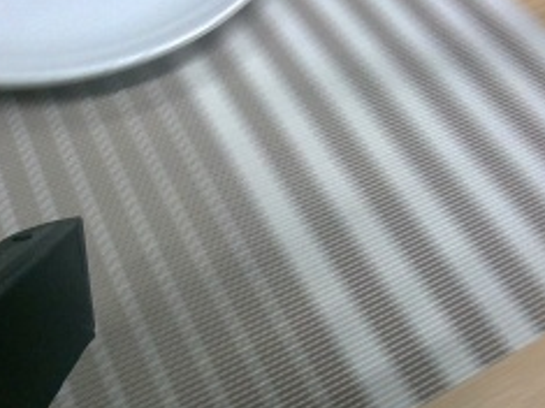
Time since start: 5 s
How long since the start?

It has been 5 seconds since the start.

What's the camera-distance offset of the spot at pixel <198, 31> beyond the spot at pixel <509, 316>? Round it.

3 centimeters

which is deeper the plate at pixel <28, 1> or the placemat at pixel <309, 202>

The plate

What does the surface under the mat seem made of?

Light wood

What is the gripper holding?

Nothing that can be seen

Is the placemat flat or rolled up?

Lying flat

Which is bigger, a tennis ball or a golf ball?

A tennis ball

